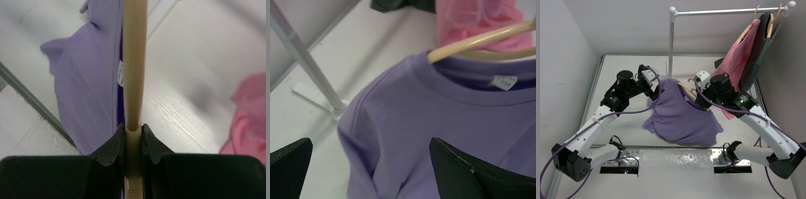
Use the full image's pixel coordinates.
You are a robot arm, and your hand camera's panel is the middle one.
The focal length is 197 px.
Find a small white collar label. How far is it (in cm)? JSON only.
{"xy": [502, 82], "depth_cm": 20.2}
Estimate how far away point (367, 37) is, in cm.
57.8
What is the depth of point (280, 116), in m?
0.526
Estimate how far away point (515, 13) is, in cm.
49.3
